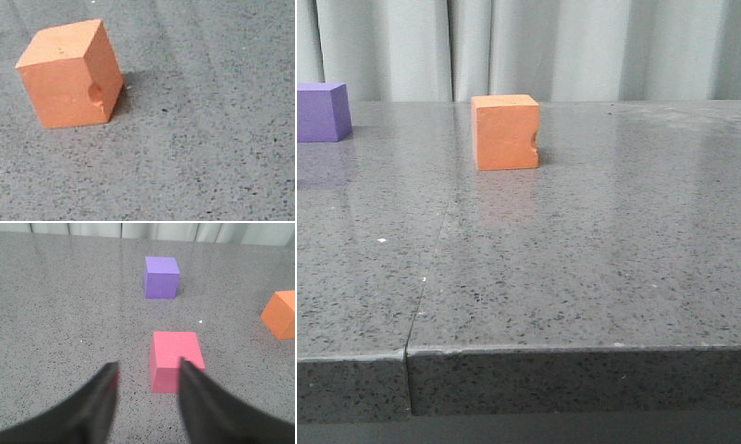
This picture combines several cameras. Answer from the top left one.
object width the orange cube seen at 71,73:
81 mm
